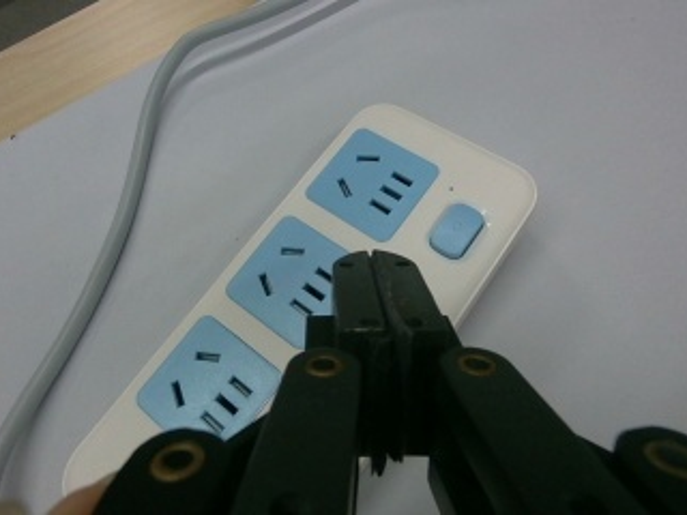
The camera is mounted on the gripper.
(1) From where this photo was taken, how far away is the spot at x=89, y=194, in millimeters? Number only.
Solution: 208
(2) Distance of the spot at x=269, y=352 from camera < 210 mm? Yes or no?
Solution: yes
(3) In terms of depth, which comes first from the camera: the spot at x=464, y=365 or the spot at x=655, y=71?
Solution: spot at x=464, y=365
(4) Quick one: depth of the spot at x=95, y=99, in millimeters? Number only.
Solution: 230
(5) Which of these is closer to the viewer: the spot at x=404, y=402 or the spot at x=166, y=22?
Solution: spot at x=404, y=402
